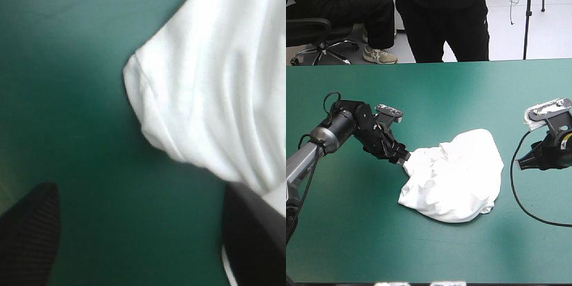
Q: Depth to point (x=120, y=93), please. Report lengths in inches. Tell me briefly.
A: I'd estimate 7 in.
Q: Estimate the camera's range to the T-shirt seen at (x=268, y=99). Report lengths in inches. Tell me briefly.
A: About 7 in from the camera.
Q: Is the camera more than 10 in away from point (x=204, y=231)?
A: No
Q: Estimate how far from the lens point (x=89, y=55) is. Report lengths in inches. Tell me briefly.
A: Its depth is about 6 in.
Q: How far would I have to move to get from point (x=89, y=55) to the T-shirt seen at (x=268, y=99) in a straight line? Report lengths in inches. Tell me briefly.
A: Somewhere around 4 in.
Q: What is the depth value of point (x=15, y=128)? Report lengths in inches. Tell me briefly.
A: That's 7 in.
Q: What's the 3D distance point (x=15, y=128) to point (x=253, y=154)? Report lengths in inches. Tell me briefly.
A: Close to 5 in.
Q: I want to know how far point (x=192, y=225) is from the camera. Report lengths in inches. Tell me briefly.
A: That's 8 in.
